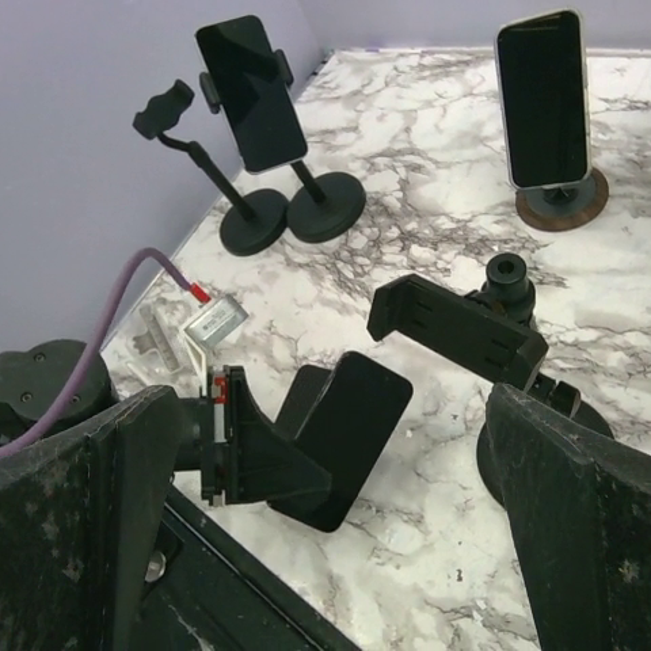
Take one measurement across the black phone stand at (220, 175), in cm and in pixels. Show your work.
Actual size ~ 22.4 cm
Edges: (159, 95), (271, 243)
Size in pixels = sqrt((271 - 159)**2 + (243 - 95)**2) = 186 px
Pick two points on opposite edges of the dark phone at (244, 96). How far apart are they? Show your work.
Actual size ~ 6.9 cm
Edges: (221, 105), (284, 81)
Size in pixels = sqrt((284 - 221)**2 + (105 - 81)**2) = 67 px
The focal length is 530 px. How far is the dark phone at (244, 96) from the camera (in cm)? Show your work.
Distance = focal length * actual size / size in pixels = 530 * 6.9 / 67 = 54.6 cm
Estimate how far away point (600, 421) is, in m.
0.436
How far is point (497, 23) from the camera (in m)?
0.724
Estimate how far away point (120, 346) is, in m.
0.752
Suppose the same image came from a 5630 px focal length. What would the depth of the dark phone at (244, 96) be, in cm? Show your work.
Distance = focal length * actual size / size in pixels = 5630 * 6.9 / 67 = 579.8 cm
